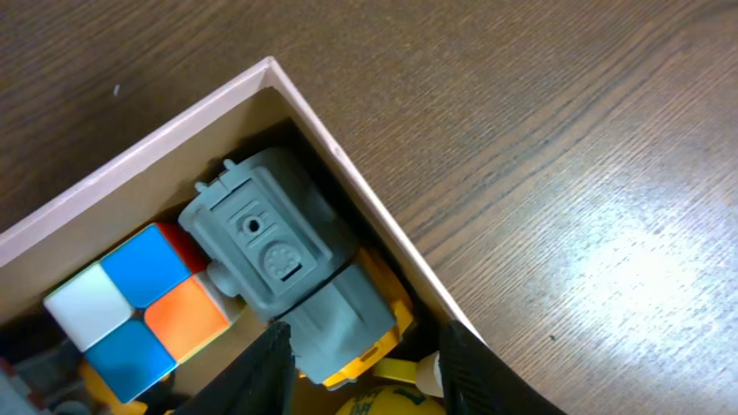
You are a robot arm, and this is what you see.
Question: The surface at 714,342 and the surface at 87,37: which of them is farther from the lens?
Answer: The surface at 714,342

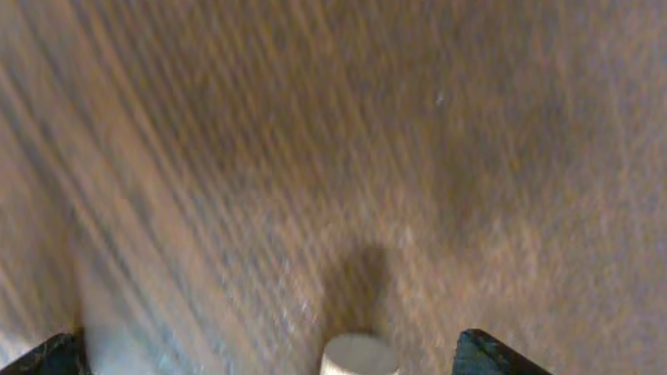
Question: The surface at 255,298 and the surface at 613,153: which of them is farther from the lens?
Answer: The surface at 613,153

